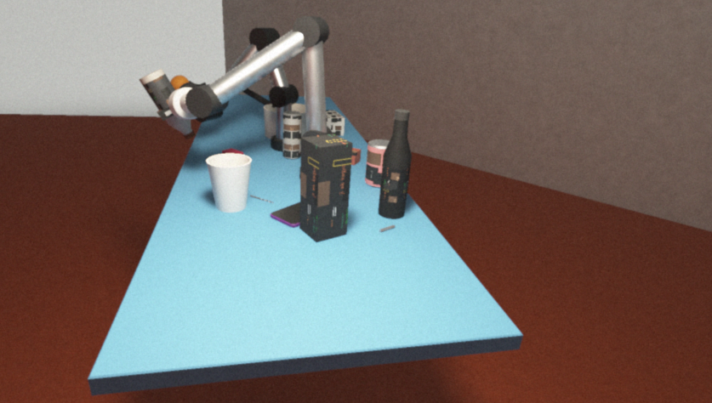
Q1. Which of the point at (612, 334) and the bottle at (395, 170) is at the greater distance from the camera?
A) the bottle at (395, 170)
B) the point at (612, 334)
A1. B

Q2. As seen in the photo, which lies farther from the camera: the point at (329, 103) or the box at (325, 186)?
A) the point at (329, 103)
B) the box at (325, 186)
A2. A

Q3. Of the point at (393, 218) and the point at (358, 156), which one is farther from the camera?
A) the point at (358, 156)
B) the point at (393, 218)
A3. A

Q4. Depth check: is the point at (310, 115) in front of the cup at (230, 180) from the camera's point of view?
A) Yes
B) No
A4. B

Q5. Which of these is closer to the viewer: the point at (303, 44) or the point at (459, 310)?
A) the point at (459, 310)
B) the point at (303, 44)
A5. A

